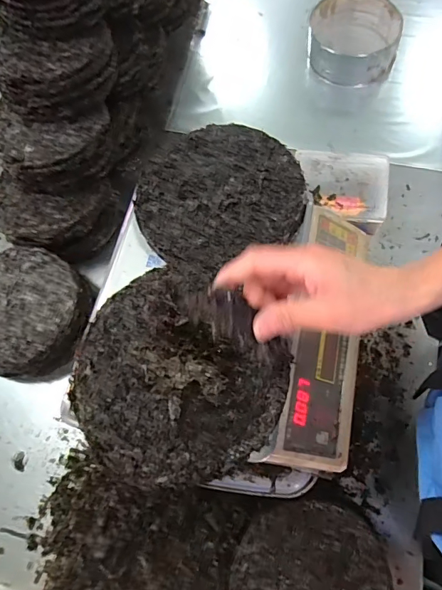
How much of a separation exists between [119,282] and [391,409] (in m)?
0.487

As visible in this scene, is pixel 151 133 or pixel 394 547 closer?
pixel 394 547

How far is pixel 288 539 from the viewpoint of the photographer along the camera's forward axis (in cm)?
57.0

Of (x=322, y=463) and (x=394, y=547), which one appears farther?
(x=394, y=547)

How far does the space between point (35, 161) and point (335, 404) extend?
0.627 m

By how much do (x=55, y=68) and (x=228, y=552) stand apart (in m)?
0.796

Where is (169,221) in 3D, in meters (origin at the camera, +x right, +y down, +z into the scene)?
(-0.054, -0.091, 0.508)

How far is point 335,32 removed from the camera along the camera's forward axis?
986 millimetres

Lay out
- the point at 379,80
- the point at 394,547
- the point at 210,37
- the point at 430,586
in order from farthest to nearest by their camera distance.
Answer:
the point at 210,37, the point at 379,80, the point at 430,586, the point at 394,547

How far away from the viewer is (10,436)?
786 mm

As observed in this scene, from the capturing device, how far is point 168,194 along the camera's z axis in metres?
0.519

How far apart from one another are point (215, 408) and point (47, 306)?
18.24 inches

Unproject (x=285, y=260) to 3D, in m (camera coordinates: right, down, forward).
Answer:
(0.050, -0.027, 0.297)

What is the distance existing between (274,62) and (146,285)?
0.838 metres

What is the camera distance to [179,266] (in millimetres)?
456

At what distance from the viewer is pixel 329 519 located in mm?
567

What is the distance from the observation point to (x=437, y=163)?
835 mm

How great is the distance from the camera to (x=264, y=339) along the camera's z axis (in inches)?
12.49

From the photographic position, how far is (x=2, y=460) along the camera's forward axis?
775mm

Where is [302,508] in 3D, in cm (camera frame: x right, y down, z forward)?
(11.8, 28.3, 57.6)

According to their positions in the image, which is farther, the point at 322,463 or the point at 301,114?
the point at 301,114

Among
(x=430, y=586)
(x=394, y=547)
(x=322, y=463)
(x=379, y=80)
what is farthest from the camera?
(x=379, y=80)

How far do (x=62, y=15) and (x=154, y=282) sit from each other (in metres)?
0.544
